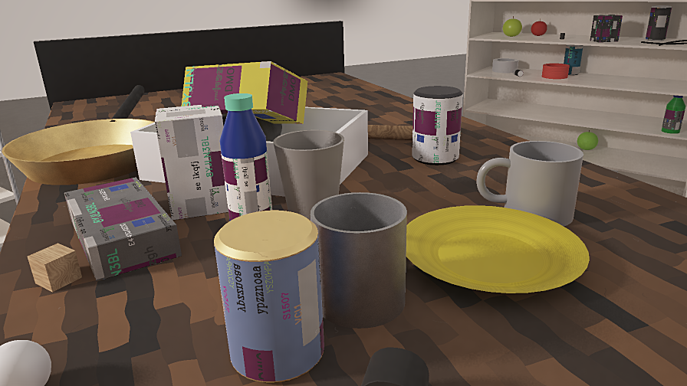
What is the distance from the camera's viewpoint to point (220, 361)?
0.407 metres

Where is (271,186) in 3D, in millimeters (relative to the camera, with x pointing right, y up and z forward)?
(-98, 9, 710)

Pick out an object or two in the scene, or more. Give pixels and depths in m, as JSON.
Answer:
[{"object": "cube", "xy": [54, 267], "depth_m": 0.503}, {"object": "bottle", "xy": [244, 158], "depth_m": 0.569}, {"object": "can", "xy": [436, 125], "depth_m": 0.778}, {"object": "pan", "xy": [80, 147], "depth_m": 0.931}]

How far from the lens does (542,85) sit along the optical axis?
7.660ft

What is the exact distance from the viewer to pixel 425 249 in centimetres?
54.2

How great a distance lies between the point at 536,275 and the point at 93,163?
61.8 cm

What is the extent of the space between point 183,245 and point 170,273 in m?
0.061

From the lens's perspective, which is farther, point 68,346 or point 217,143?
point 217,143

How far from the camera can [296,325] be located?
0.367 metres

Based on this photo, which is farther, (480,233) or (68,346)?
(480,233)

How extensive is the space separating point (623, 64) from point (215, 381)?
7.309ft

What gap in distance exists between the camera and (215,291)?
0.499m

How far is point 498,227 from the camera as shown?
587 millimetres

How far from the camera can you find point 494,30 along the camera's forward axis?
2380 millimetres

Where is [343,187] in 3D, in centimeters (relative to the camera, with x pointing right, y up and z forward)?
(-0.1, 0.8, 73.4)

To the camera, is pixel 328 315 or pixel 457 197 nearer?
pixel 328 315

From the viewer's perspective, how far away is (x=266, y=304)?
0.352m

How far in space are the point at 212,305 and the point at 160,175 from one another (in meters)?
0.352
